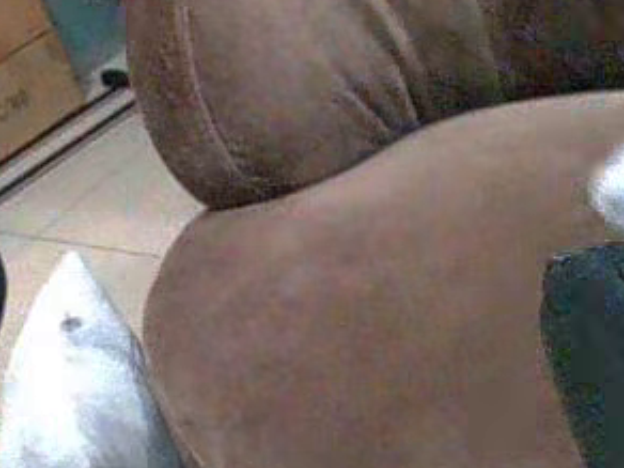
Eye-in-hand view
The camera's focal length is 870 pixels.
Work out which of pixel (x=278, y=229) and pixel (x=501, y=458) is closer to the camera.
Answer:
pixel (x=501, y=458)
Work out which of pixel (x=283, y=212) and pixel (x=618, y=451) is closer to the camera.
Answer:
pixel (x=618, y=451)
how far away is pixel (x=345, y=248) from the camera in this shot
(in centimetres) Round it.
Answer:
63
What depth would a depth sensor at the camera report for pixel (x=328, y=244)? (in centimetres) Round it.
Answer:
64
